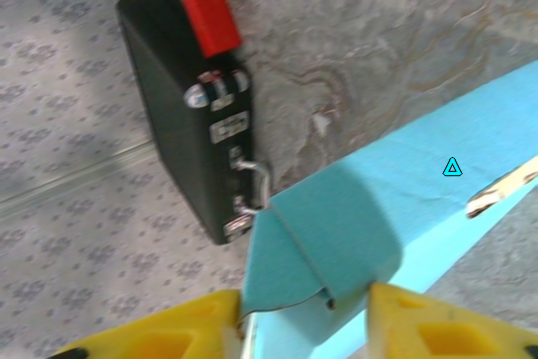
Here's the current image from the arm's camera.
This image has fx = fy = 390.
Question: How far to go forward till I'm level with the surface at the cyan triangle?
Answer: 3.3 centimetres in the pointing direction.

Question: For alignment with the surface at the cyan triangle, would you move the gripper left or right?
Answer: The surface at the cyan triangle? right.

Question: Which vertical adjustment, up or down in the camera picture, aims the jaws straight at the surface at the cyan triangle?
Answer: Go up to aim at the surface at the cyan triangle.

